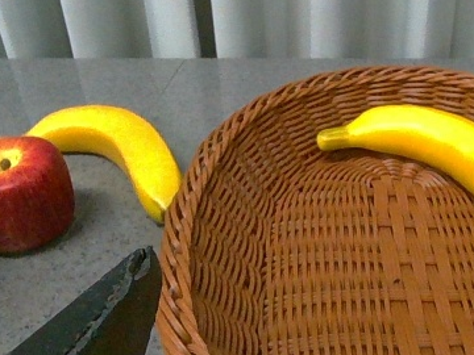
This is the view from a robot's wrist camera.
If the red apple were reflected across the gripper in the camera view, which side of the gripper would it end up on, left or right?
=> right
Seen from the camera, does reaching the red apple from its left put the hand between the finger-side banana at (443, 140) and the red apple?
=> no
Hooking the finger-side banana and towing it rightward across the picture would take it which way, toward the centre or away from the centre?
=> away from the centre
